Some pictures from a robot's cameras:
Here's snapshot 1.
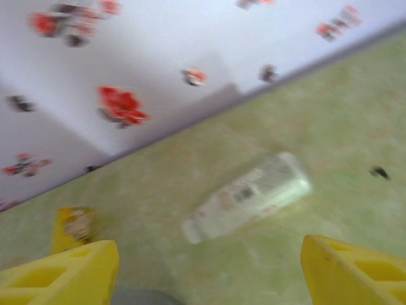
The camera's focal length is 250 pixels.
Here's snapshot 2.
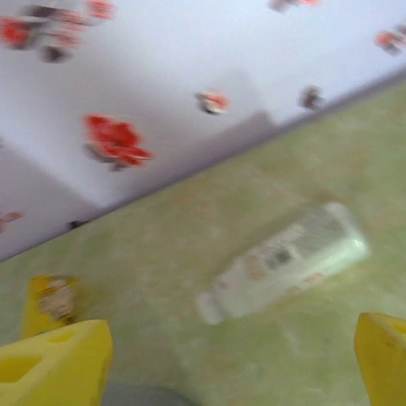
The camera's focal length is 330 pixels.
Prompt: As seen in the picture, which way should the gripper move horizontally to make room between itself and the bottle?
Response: left

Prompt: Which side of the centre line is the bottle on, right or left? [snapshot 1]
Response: right

